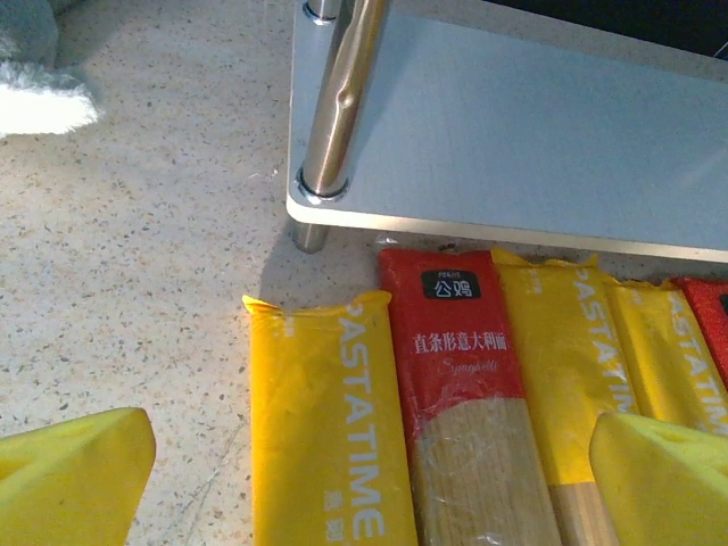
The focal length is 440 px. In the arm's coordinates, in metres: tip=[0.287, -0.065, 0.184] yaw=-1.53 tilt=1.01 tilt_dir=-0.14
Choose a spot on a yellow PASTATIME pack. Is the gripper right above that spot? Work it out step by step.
Yellow PASTATIME pack: at (567, 344)
Going straight down, the gripper lands at: (290, 482)
Error right in the image ≈ 0.174 m
Error up in the image ≈ 0.087 m
Image right, in the arm's axes = (cos(yaw), sin(yaw)) = (cos(-1.53), sin(-1.53)) = (0.041, -0.999)
Image up, in the arm's axes = (-sin(yaw), cos(yaw)) = (0.999, 0.041)
Move = error right · image right + error up · image up = 0.174 · (0.041, -0.999) + 0.087 · (0.999, 0.041) = (0.094, -0.170) m
Goal = tip + move = (0.287, -0.065) + (0.094, -0.170) = (0.381, -0.235) m
Distance to move = √(0.094² + (-0.170)²) = 0.194 m
Lined up (within 0.02 m)? 0.194 ≥ 0.02, so no
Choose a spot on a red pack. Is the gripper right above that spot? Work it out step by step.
Red pack: at (706, 296)
Going straight down, the gripper lands at: (290, 482)
Error right in the image ≈ 0.317 m
Error up in the image ≈ 0.141 m
Image right, in the arm's axes = (cos(yaw), sin(yaw)) = (cos(-1.53), sin(-1.53)) = (0.041, -0.999)
Image up, in the arm's axes = (-sin(yaw), cos(yaw)) = (0.999, 0.041)
Move = error right · image right + error up · image up = 0.317 · (0.041, -0.999) + 0.141 · (0.999, 0.041) = (0.154, -0.311) m
Goal = tip + move = (0.287, -0.065) + (0.154, -0.311) = (0.441, -0.376) m
Distance to move = √(0.154² + (-0.311)²) = 0.347 m
Lined up (within 0.02 m)? 0.347 ≥ 0.02, so no
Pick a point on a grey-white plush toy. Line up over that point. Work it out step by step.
Grey-white plush toy: at (43, 99)
Going straight down, the gripper lands at: (290, 482)
Error right in the image ≈ -0.156 m
Error up in the image ≈ 0.184 m
Image right, in the arm's axes = (cos(yaw), sin(yaw)) = (cos(-1.53), sin(-1.53)) = (0.041, -0.999)
Image up, in the arm's axes = (-sin(yaw), cos(yaw)) = (0.999, 0.041)
Move = error right · image right + error up · image up = -0.156 · (0.041, -0.999) + 0.184 · (0.999, 0.041) = (0.177, 0.163) m
Goal = tip + move = (0.287, -0.065) + (0.177, 0.163) = (0.464, 0.098) m
Distance to move = √(0.177² + 0.163²) = 0.241 m
Lined up to begin with (within 0.02 m)? 0.241 ≥ 0.02, so no
